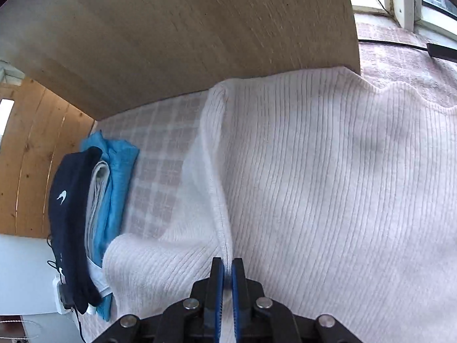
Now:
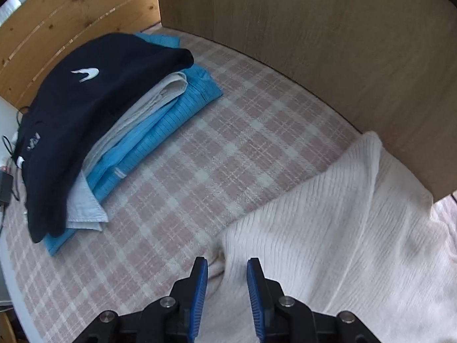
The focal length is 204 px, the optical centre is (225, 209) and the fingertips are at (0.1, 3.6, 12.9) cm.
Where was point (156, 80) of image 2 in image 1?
[88, 178]
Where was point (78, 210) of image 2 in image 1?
[100, 282]
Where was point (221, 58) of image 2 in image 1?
[131, 120]
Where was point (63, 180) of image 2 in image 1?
[79, 268]
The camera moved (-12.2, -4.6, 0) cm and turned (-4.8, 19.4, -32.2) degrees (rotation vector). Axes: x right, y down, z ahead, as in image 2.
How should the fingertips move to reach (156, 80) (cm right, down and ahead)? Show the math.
In image 1: (88, 178)
Lens distortion: too large to triangulate
Estimated depth ≈ 16.3 cm
Right of the camera ≈ -6.8 cm
Down from the camera ≈ -12.7 cm
Offset = (right, down, depth) - fingertips = (-6.8, -12.7, 16.3) - (0.1, 3.6, 12.9) = (-6.9, -16.3, 3.4) cm
Between the fingers? no
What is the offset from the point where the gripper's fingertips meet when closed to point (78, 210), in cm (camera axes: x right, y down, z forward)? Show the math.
In image 1: (100, 282)
Lens distortion: too large to triangulate
Estimated depth ≈ 16.6 cm
Right of the camera ≈ -14.8 cm
Down from the camera ≈ 0.1 cm
Offset = (right, down, depth) - fingertips = (-14.8, 0.1, 16.6) - (0.1, 3.6, 12.9) = (-14.9, -3.5, 3.7) cm
Between the fingers? no
